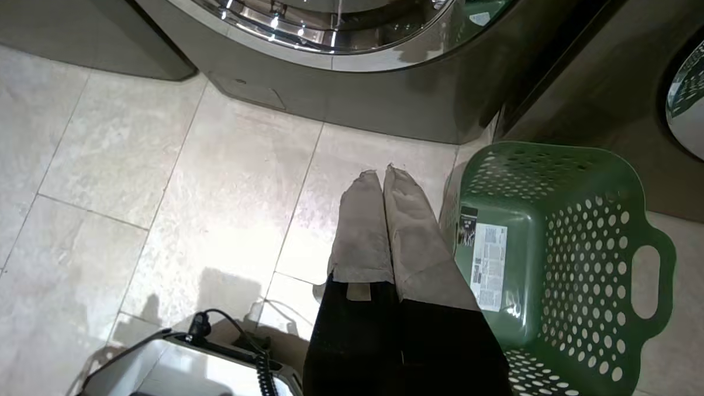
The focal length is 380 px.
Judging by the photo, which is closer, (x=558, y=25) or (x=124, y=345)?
(x=558, y=25)

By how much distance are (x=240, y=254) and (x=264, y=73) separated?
42.7 centimetres

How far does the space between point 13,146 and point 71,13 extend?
0.507 meters

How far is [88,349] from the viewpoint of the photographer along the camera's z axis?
35.49 inches

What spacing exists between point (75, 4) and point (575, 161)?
0.970 m

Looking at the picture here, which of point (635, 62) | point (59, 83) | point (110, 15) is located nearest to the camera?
point (635, 62)

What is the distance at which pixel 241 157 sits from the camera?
96.4 centimetres

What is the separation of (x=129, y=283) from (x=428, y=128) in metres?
0.815

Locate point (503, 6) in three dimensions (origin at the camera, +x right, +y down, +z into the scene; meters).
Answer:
(0.179, -0.227, 0.444)

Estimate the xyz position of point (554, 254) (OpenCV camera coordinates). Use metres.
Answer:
(0.429, 0.119, 0.800)

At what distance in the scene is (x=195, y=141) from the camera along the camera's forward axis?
0.983 metres

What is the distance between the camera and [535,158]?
0.649 metres

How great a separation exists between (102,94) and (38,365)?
2.323ft

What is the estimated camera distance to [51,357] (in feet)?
2.974

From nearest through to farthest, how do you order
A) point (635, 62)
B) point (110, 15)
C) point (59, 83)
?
point (635, 62) → point (110, 15) → point (59, 83)

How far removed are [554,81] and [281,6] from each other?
427 mm

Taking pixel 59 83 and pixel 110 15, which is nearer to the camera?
pixel 110 15

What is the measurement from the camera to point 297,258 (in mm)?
901

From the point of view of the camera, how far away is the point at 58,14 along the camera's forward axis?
769mm

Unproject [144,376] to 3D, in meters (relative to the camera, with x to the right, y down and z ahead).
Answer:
(-0.348, 0.299, 0.627)

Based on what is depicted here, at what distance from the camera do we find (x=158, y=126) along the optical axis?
1000mm

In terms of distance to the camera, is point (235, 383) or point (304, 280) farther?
point (304, 280)

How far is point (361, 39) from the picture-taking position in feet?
1.879
